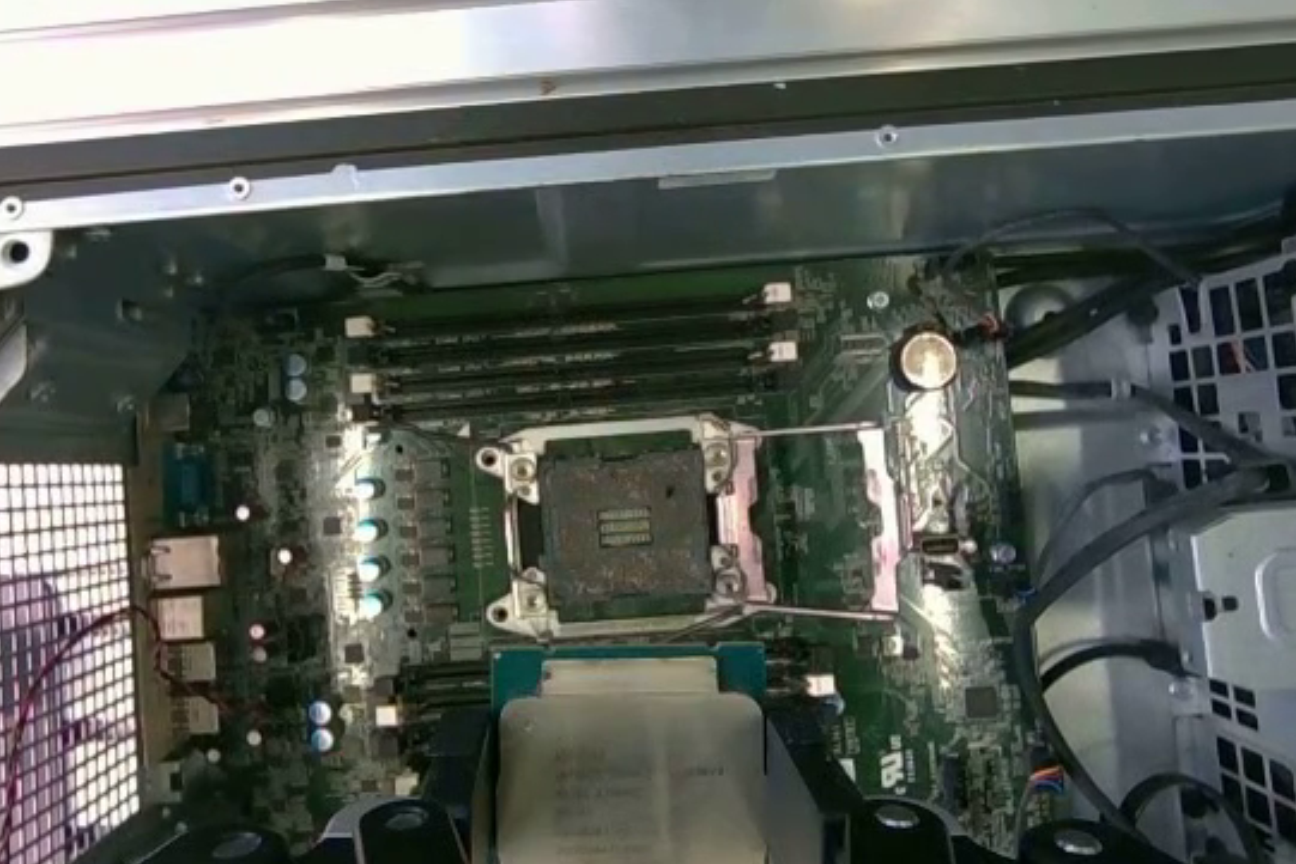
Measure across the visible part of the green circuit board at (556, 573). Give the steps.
Physical size ≈ 28.3 cm
Endpoints: (217, 591), (1014, 550)
Apparent size = sqrt((1014 - 217)^2 + (591 - 550)^2) = 798 px
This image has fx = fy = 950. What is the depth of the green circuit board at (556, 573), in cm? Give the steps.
Distance from the camera = focal length * physical size / apparent size = 950 * 28.3 / 798 = 33.7 cm
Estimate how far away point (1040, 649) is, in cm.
34.7
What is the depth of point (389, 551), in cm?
34.2
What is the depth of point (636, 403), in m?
0.344
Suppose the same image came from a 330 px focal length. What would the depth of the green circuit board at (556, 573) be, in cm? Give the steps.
Distance from the camera = focal length * physical size / apparent size = 330 * 28.3 / 798 = 11.7 cm
